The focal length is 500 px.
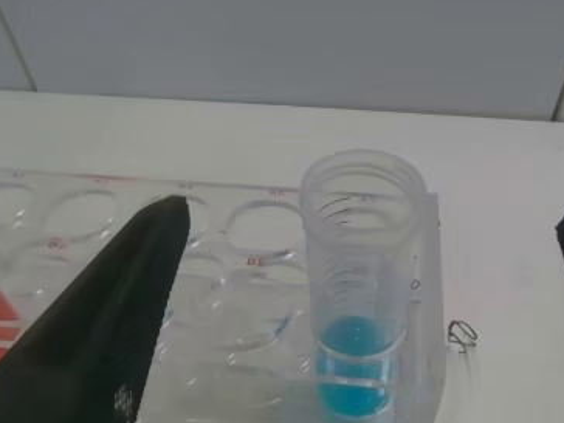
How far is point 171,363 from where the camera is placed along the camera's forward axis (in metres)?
0.22

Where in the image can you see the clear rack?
(199,301)

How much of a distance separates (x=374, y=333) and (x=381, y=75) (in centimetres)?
24.9

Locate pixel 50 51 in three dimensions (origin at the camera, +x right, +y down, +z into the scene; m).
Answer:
(-0.172, -0.118, 0.400)

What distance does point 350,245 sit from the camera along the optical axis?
123mm

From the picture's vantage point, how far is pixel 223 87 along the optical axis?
38.9 centimetres

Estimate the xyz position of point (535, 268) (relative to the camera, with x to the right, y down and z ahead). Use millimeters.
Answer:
(134, 30, 252)

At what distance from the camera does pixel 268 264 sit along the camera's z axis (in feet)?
0.86

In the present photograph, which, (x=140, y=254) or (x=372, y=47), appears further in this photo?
(x=372, y=47)

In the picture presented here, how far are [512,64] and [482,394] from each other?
229 mm

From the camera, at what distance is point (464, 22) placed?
0.32 meters

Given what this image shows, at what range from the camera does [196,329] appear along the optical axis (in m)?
0.23

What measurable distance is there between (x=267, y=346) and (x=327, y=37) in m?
0.22

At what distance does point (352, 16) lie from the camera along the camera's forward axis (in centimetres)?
33.4

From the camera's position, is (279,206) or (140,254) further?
(279,206)

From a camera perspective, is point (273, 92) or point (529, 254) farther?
point (273, 92)

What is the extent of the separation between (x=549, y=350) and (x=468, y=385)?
4.4 cm

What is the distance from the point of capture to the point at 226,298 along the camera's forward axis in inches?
9.57
